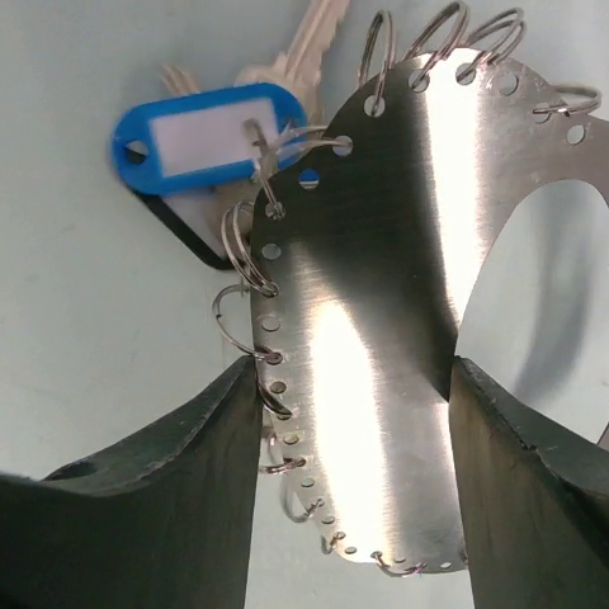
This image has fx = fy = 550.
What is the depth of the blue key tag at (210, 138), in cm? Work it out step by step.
Real size ~ 5.0 cm
Edge pixels: (111, 157), (306, 120)
Size in pixels = sqrt((306 - 111)**2 + (157 - 120)**2) = 198 px
Distance = focal length * real size / size in pixels = 550 * 5.0 / 198 = 13.9 cm
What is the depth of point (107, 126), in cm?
14.3
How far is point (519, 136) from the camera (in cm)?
12.2
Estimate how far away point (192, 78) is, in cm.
14.2
